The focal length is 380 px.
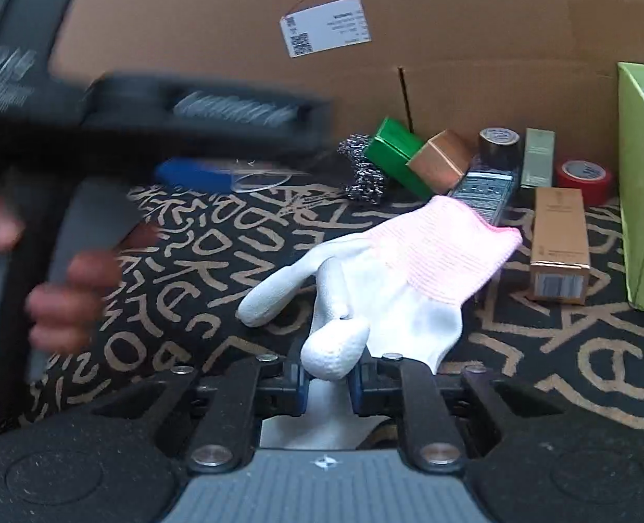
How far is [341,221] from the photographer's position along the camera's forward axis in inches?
11.03

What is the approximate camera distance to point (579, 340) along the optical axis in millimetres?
153

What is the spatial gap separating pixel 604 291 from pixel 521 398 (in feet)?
0.472

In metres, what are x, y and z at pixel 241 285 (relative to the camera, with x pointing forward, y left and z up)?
(0.245, 0.051, -0.015)

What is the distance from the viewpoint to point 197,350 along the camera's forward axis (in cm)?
20.7

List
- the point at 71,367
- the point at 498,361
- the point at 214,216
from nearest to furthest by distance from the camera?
the point at 498,361 < the point at 71,367 < the point at 214,216

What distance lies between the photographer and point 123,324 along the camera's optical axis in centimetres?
24.0

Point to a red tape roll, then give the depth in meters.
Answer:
[584,180], 0.234 meters

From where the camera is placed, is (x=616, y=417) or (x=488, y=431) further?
(x=616, y=417)

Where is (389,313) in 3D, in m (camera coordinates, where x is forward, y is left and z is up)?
(0.154, -0.027, -0.021)

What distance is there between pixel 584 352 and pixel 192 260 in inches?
10.18

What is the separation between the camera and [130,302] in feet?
0.851

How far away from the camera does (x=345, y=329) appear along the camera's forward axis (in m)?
0.108

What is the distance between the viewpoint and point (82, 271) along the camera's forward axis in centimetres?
10.9

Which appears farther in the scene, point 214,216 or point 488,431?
point 214,216

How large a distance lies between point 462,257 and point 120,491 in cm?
16.6

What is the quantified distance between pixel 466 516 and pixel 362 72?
0.326m

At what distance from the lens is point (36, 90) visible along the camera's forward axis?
75mm
